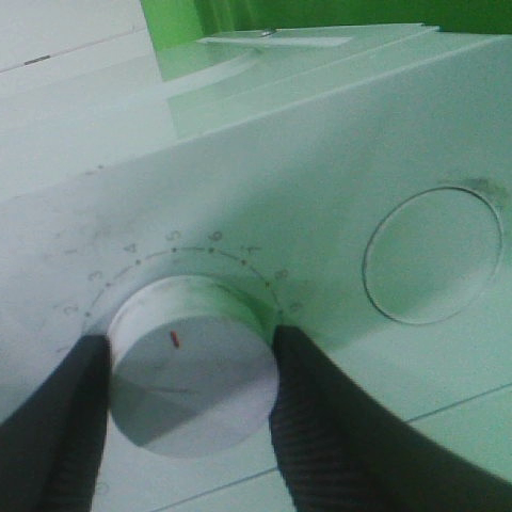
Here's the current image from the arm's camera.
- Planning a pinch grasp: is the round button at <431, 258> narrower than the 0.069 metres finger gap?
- Yes
